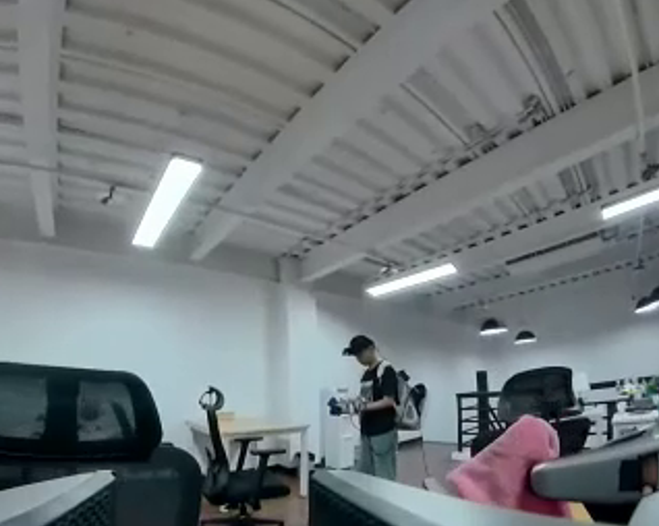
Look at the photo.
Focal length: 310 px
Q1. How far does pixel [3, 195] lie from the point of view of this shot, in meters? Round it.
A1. 1.97 meters.

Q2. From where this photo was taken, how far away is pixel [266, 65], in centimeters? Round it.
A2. 182 centimeters.

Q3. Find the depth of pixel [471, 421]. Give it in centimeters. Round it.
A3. 464 centimeters.

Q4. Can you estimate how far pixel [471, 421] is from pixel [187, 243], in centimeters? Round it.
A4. 491 centimeters.

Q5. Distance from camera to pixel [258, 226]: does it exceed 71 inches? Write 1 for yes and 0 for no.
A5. 1

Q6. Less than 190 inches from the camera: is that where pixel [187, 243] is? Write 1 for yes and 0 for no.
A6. 1

